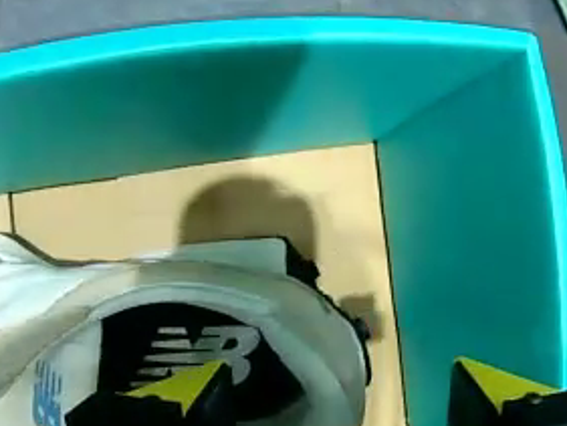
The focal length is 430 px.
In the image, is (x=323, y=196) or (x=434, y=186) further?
(x=323, y=196)

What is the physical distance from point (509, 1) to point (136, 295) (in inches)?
60.49

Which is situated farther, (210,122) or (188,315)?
(188,315)

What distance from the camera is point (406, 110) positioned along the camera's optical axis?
17.3cm

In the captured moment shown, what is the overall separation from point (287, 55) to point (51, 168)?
129 millimetres

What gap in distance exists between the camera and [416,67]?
0.12 metres

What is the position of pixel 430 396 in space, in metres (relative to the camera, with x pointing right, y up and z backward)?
(0.076, -0.099, -0.203)

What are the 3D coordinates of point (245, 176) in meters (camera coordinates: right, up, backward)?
(-0.021, 0.019, -0.226)

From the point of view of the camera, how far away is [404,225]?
213 millimetres

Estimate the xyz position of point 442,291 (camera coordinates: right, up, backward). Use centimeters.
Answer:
(7.2, -3.6, -18.3)

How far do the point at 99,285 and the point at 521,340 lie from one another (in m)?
0.15

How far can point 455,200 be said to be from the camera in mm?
163

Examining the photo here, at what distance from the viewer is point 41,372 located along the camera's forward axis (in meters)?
0.12

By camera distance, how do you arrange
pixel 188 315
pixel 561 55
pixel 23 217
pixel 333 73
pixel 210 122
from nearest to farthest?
pixel 333 73 < pixel 210 122 < pixel 188 315 < pixel 23 217 < pixel 561 55

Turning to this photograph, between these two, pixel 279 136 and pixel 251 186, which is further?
pixel 251 186

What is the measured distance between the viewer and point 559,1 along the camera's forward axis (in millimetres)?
1227

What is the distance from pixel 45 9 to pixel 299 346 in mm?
1221

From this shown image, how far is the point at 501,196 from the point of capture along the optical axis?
0.437ft

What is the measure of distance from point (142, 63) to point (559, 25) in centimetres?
167.7

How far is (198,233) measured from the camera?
0.22 meters

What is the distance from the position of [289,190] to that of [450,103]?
0.10 m

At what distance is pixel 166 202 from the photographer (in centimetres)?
21.9

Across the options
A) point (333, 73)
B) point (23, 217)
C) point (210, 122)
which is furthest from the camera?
point (23, 217)
